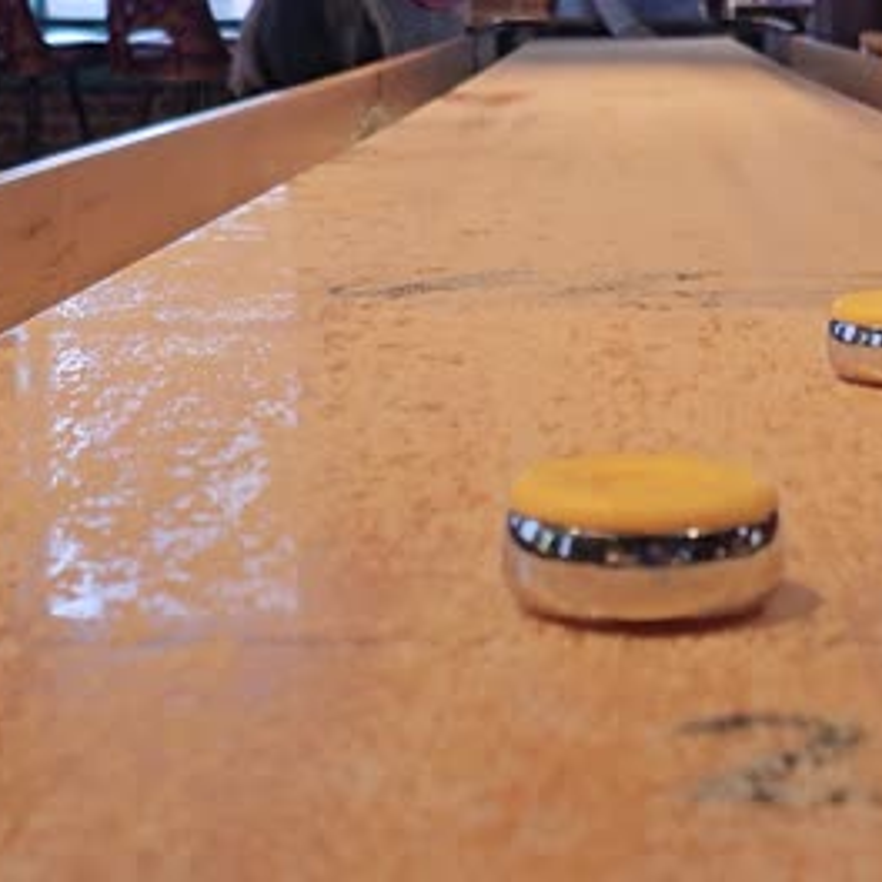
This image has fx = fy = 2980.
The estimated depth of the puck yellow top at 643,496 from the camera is 64 cm.
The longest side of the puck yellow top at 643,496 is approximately 6 cm.
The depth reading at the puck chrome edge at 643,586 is 64 cm.
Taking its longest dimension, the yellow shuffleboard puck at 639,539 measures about 6 cm.
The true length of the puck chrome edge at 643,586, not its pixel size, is 6 cm.
